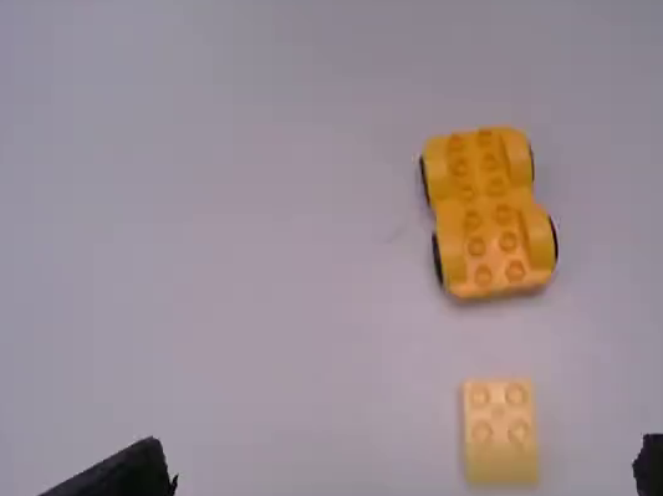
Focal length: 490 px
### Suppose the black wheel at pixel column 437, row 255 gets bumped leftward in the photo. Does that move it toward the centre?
Yes.

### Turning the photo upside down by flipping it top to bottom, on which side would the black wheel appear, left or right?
Right.

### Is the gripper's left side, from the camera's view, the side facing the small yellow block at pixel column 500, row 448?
No.

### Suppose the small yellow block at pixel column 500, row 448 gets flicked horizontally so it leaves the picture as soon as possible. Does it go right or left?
Right.

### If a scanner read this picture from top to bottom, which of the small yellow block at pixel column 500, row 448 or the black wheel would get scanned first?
The black wheel.

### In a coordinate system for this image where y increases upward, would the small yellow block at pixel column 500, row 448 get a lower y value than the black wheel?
Yes.

